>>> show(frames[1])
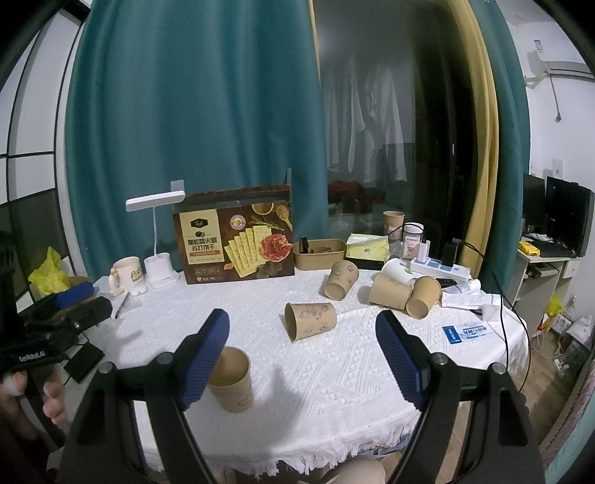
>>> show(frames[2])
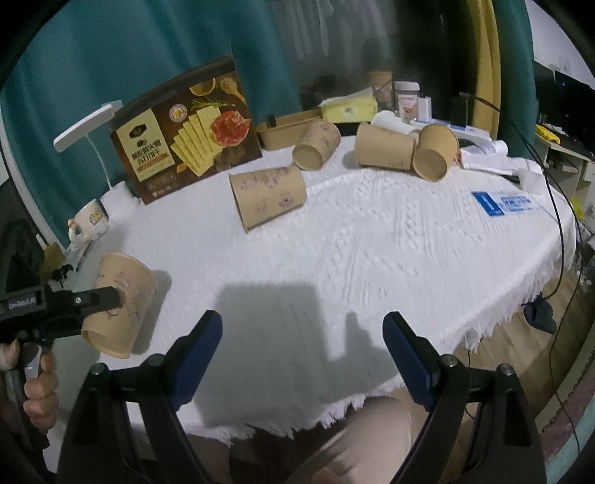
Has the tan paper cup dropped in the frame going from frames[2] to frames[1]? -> yes
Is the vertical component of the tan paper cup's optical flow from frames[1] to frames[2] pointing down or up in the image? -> up
